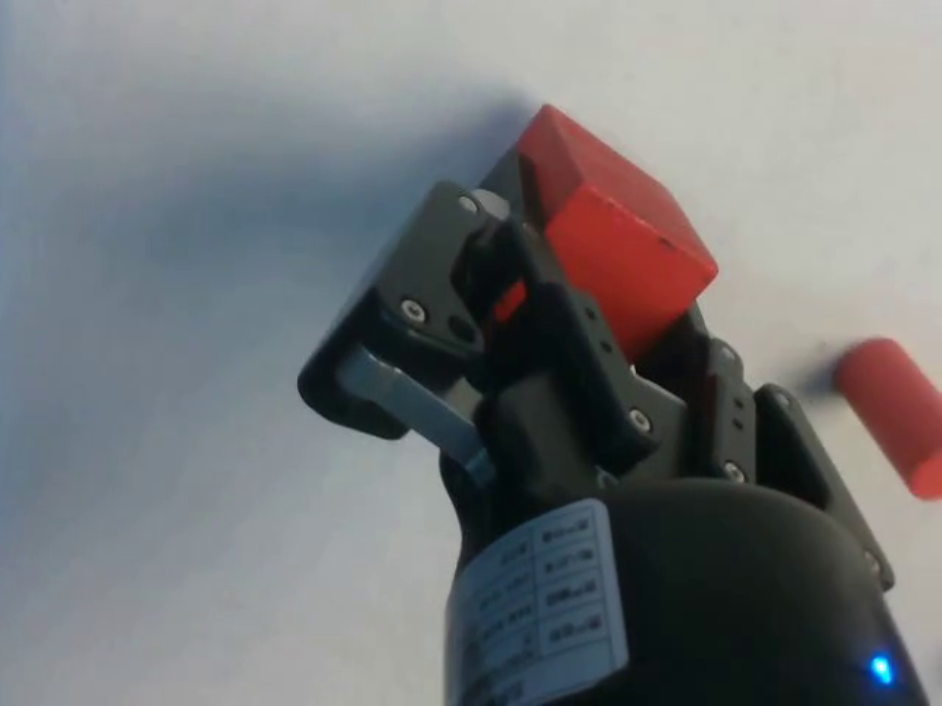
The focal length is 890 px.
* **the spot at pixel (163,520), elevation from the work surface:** 0.00 metres.
